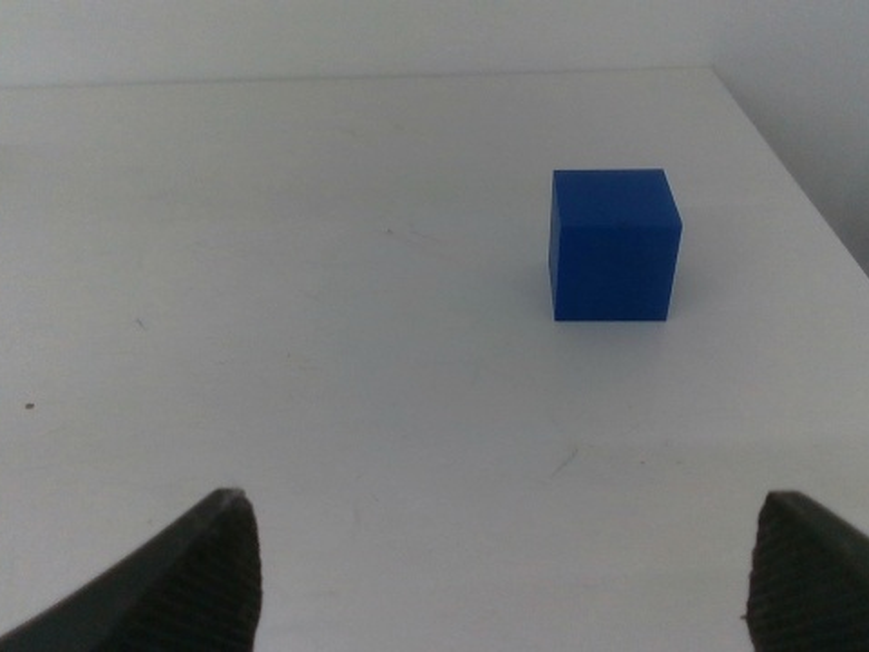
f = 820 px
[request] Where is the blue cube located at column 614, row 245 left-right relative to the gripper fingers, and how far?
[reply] right: 5.5 cm
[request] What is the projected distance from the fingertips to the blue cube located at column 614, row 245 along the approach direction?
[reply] 23.6 cm
